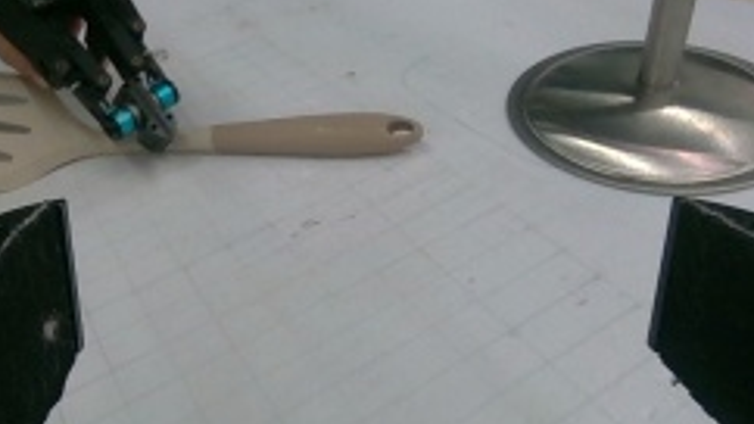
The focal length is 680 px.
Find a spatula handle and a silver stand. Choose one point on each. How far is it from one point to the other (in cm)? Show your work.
Spatula handle: pixel (350, 135), depth ≈ 35.9 cm
Silver stand: pixel (652, 135), depth ≈ 33.6 cm
Difference in the image plane ≈ 14.9 cm
Depth difference = 35.9 - 33.6 = 2.3 cm
Distance = √(difference in the image plane² + depth difference²) = √(14.9² + 2.3²) = 15.1 cm
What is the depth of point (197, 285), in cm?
30.8
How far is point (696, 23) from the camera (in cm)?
42.6
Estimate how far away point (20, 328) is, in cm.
8.1
